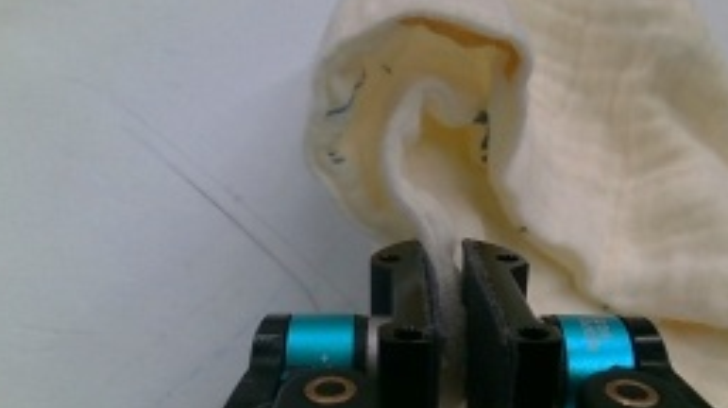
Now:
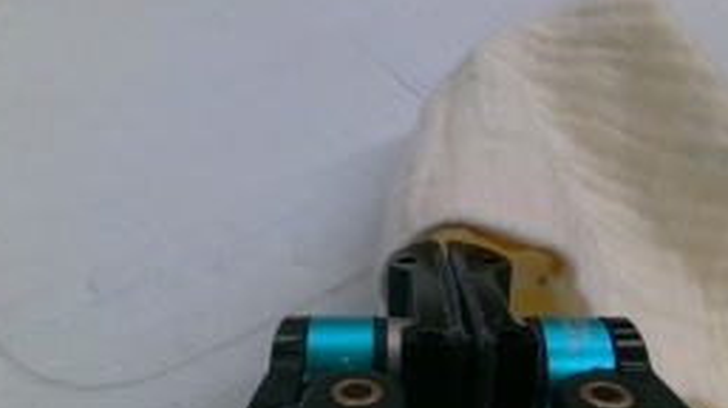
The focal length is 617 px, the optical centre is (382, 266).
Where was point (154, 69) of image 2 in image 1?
out of view
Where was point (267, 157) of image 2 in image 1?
[2, 393]
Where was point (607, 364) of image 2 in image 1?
on the gripper
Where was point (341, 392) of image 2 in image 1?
on the gripper
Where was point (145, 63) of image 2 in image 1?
out of view
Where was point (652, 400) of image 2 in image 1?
on the gripper
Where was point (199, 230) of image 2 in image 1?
out of view
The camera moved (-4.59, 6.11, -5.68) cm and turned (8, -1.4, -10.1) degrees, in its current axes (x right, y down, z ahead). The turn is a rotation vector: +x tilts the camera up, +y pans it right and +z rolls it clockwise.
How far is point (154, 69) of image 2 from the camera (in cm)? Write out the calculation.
In image 1: out of view, so can't triangulate
Estimated depth ≈ 19.5 cm
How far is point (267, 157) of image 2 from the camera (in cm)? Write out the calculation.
In image 1: (2, 393)
Lens distortion: small
Corrected for the turn = (2, 393) rotated by (-8, 1.4, 10.1) degrees = (-13, 413)
Disparity in x = -13 − 267 = -280 px
Pixels from centre = -13 − 382 = -395 px
Depth = (focal length × move right − pixels from centre × move ahead) / disparity = (617 × (-4.59) − (-395) × (-5.68)) / (-280) = (-2832.03 − 2243.6) / (-280) = -5075.63 / (-280) = 18.1 cm
